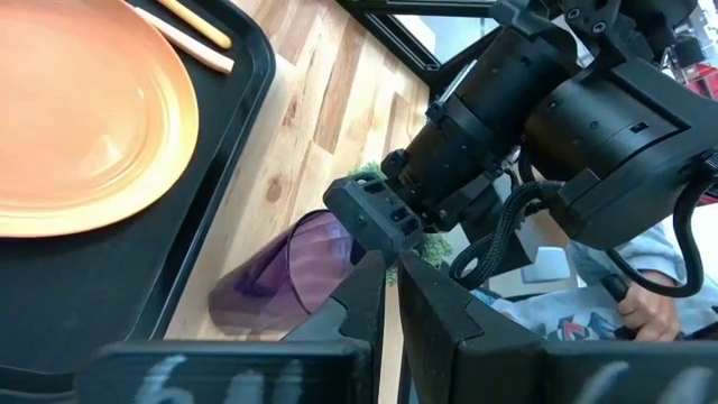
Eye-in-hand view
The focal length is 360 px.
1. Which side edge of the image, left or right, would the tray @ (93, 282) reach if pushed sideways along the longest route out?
right
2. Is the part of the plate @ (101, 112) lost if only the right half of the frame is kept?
yes
